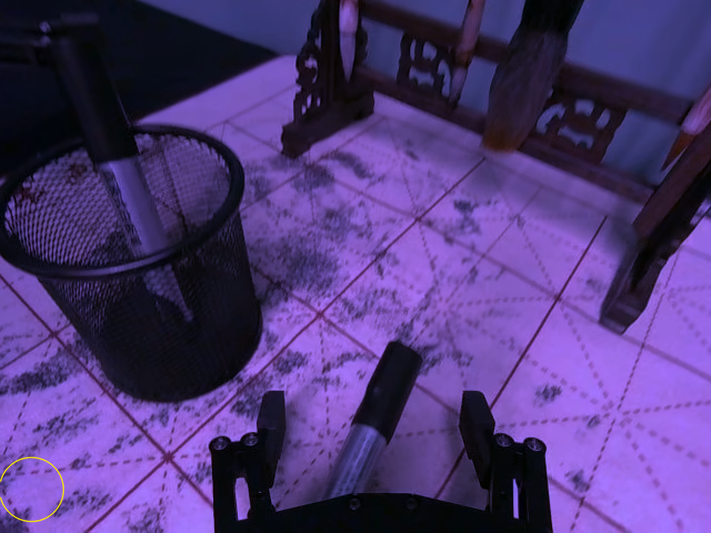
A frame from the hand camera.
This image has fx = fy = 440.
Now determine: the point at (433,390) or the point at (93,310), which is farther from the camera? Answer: The point at (433,390).
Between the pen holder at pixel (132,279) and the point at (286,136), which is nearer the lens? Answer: The pen holder at pixel (132,279).
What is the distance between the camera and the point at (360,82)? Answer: ~31.2 cm.
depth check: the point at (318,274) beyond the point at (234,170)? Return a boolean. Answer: True
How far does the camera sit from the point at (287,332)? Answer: ~23.1 cm.
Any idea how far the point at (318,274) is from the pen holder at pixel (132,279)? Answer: ~12.5 cm.
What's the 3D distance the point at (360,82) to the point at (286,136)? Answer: ~6.6 cm.
